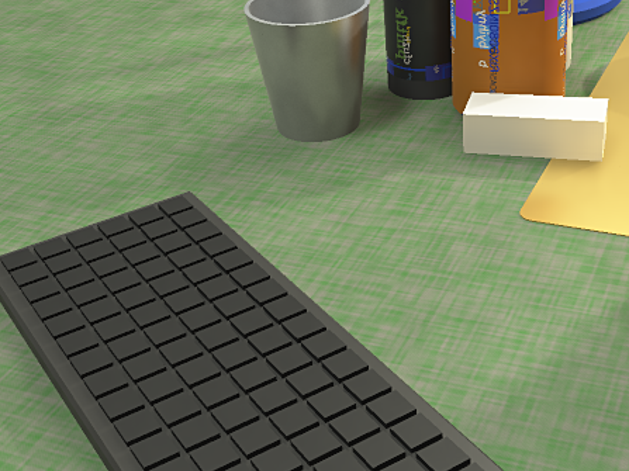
Depth-wise, which is further back, the cup located at (311, 56) or the keyboard located at (266, 422)?
=> The cup.
Which object, the block located at (535, 125) or the spot at pixel (291, 391), has more distance to the camera?
=> The block located at (535, 125).
Depth estimate for the spot at pixel (51, 232), please. Round it.
=> ~65 cm.
How far back from the lens is the spot at pixel (429, 294)? Round it.
=> ~55 cm.
If I drew a straight line from the keyboard located at (266, 422) to the block located at (535, 125), how long would it be? Round it.
=> ~30 cm.
Am I right that the spot at pixel (470, 134) is closer to the camera than the spot at pixel (58, 65), or not?
=> Yes.
How far is the spot at pixel (470, 134) from the cup located at (311, 56)? Round it.
=> ~11 cm.
